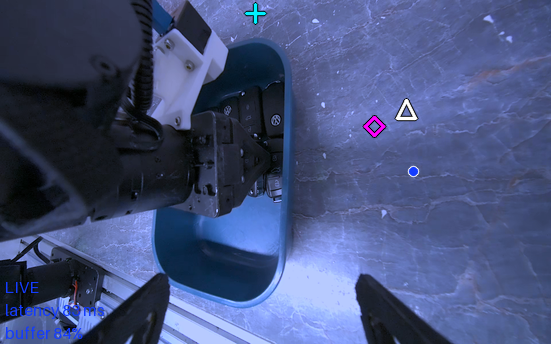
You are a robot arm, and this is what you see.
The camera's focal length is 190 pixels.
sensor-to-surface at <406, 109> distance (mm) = 192
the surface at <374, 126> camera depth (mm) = 202
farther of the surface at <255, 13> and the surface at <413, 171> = surface at <255, 13>
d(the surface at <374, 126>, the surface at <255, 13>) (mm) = 230
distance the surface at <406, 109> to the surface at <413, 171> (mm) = 58
